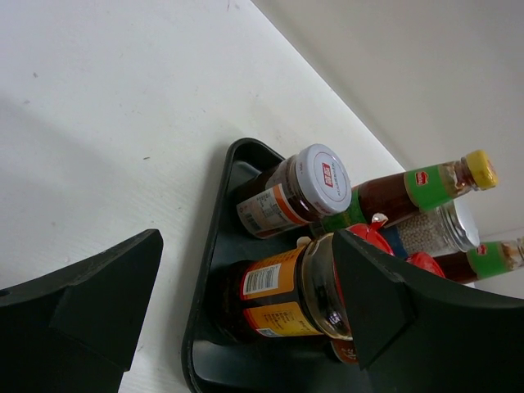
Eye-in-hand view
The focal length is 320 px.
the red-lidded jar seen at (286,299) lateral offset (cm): right: 2.4
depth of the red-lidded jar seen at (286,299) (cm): 19.8
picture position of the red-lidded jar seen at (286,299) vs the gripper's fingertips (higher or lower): lower
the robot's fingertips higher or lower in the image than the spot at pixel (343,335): higher
